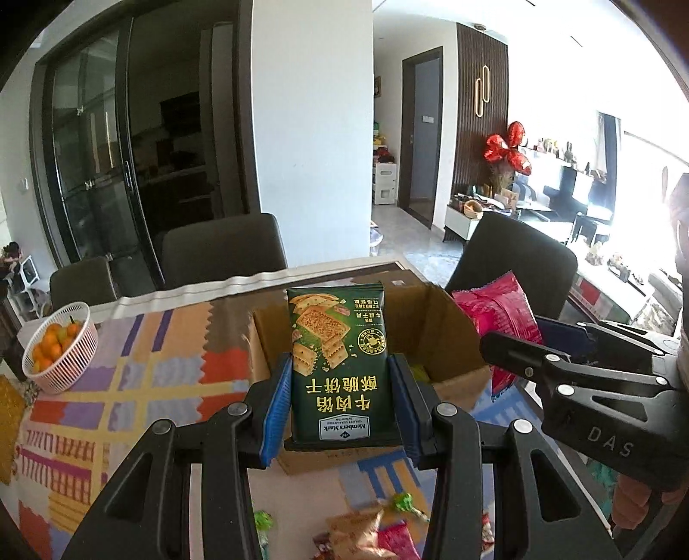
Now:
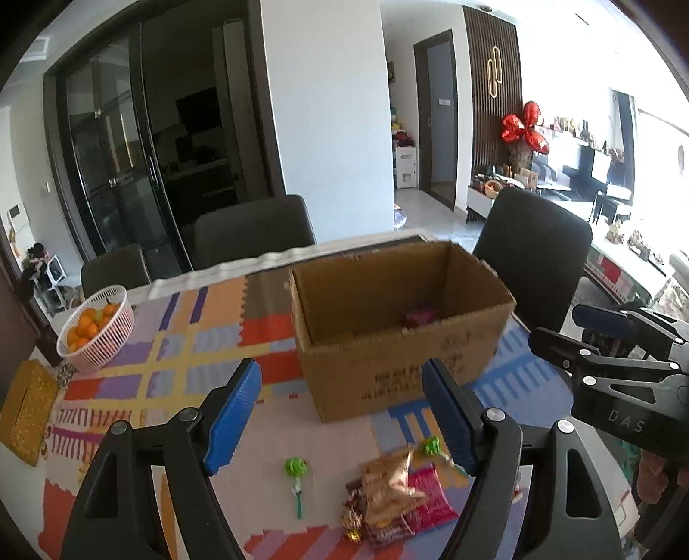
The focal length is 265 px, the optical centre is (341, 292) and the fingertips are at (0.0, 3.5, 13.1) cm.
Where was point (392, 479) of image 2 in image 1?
[360, 541]
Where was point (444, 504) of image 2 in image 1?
[415, 557]
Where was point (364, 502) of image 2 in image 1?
[332, 556]
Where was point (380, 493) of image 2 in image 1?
[348, 552]
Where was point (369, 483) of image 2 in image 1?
[336, 541]
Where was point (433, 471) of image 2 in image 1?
[404, 528]
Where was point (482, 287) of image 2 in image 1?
[463, 339]
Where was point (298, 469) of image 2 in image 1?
[263, 523]
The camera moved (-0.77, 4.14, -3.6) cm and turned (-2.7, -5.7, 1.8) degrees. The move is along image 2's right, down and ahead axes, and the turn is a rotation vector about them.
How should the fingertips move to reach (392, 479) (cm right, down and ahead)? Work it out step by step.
Same point in image 1: (360, 541)
Lens distortion: too large to triangulate
Depth by eye ≈ 20.9 cm
Right of the camera ≈ 4.9 cm
Down from the camera ≈ 18.2 cm
Offset = (right, down, depth) − fingertips = (4.9, 18.2, 20.9) − (0.0, 3.5, 13.1) = (4.9, 14.7, 7.8) cm
Would closing now pinch that exact spot? no
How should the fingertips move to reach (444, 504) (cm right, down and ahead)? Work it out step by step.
Same point in image 1: (415, 557)
Lens distortion: too large to triangulate
Depth by eye ≈ 19.9 cm
Right of the camera ≈ 11.0 cm
Down from the camera ≈ 22.6 cm
Offset = (right, down, depth) − fingertips = (11.0, 22.6, 19.9) − (0.0, 3.5, 13.1) = (11.0, 19.1, 6.8) cm
Would closing now pinch that exact spot? no
